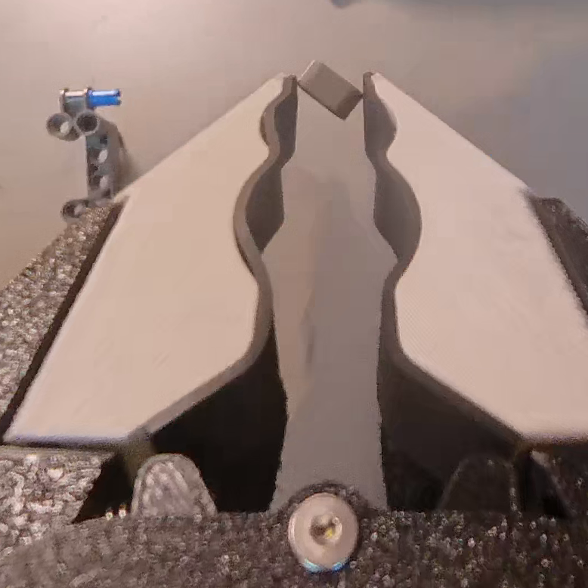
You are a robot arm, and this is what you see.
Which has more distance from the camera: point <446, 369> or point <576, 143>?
point <576, 143>
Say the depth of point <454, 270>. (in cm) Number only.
8
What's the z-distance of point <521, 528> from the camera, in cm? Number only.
6
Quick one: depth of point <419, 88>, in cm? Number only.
19
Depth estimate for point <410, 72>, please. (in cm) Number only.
19
